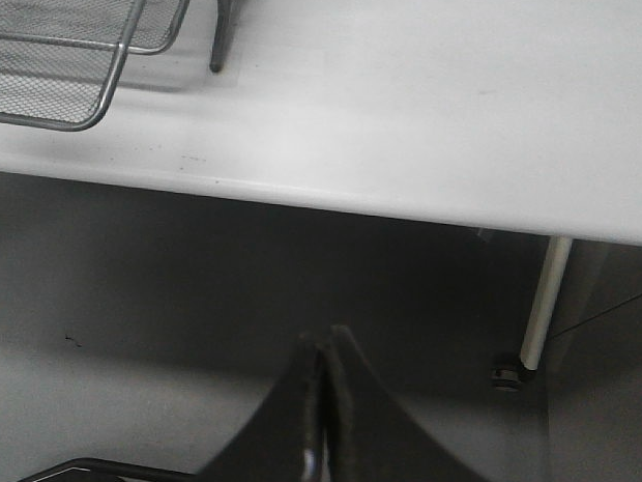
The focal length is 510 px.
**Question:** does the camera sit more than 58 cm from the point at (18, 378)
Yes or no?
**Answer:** yes

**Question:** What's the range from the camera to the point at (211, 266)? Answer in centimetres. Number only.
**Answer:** 109.7

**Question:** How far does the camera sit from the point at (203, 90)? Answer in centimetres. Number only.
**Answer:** 44.6

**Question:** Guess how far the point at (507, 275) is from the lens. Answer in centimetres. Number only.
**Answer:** 106.1

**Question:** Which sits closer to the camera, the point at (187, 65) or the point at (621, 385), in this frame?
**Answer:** point at (187, 65)

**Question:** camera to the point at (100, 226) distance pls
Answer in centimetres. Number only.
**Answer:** 113.9

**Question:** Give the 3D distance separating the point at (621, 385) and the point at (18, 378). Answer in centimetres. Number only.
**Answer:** 105.3

